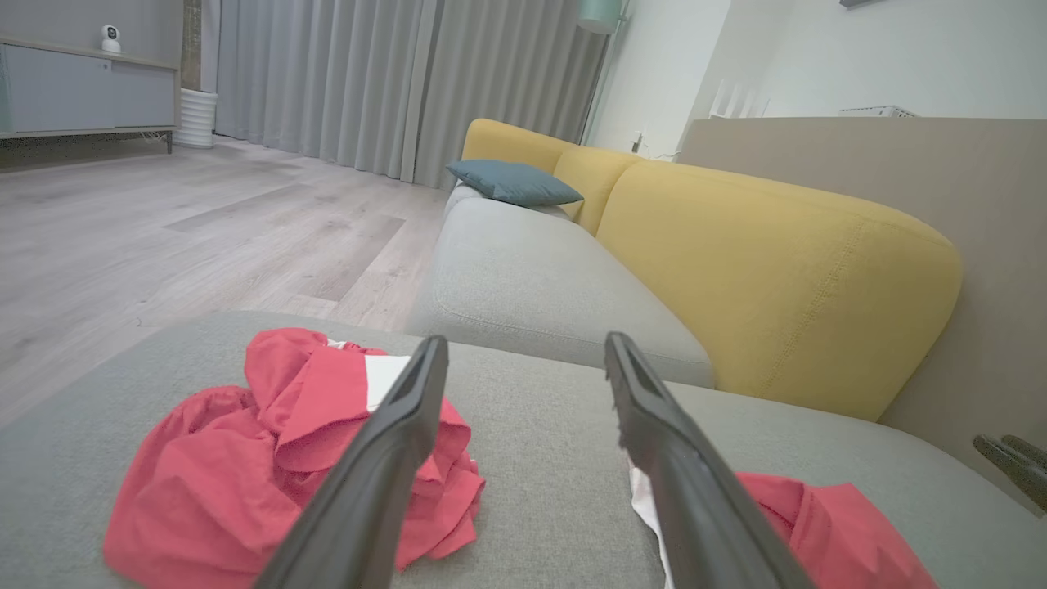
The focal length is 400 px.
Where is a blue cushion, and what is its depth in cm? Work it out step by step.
Location: (514, 181)
Opposite edges: (446, 166), (583, 200)
Size in the image = sqrt((583 - 446)**2 + (200 - 166)**2) = 141 px
Actual size ~ 65.1 cm
Distance = focal length * actual size / size in the image = 400 * 65.1 / 141 = 184.7 cm
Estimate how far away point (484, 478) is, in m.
0.29
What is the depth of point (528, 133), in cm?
278.9
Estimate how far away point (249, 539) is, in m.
0.18
